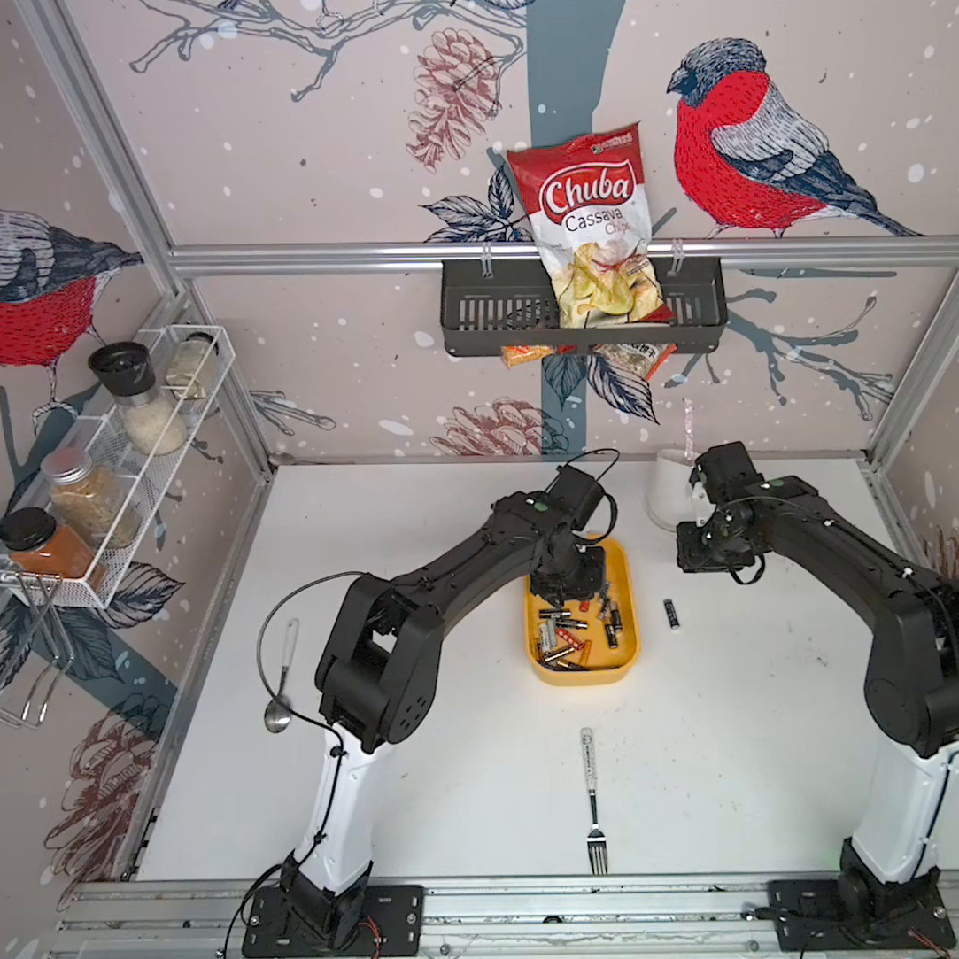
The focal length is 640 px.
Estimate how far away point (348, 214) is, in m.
0.93
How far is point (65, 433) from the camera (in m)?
0.76
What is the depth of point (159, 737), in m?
0.94
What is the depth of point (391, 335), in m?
1.09
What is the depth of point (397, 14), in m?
0.76
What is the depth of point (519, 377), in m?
1.17
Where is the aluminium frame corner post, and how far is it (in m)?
(165, 239), 0.921 m
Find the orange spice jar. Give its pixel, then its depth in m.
(34, 542), 0.600 m
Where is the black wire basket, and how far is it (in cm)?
(504, 312), 108.4 cm
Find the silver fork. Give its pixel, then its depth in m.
(597, 846), 0.801 m
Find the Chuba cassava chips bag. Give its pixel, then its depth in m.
(585, 198), 0.833 m
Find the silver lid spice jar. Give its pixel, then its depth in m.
(85, 495), 0.651 m
